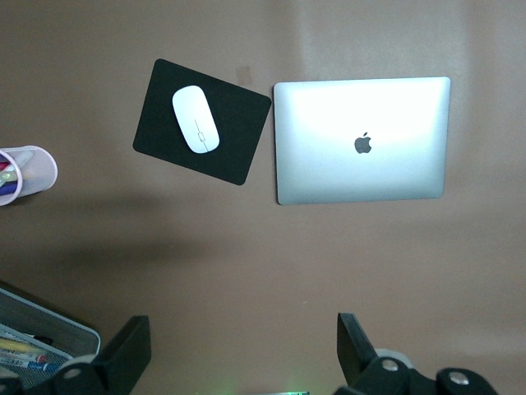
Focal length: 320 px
When sorting by increasing size, is it an error if the laptop comes earlier than the white mouse?
Answer:
Yes
Turned a quarter turn clockwise, would the laptop sit above the white mouse in the picture?
Answer:
No
If held right in front of the wrist camera, which would block less of the view, the white mouse or the laptop?
Answer:
The white mouse
If the white mouse got shoved away from the laptop, would it move to the right from the camera's view?
Answer:
No
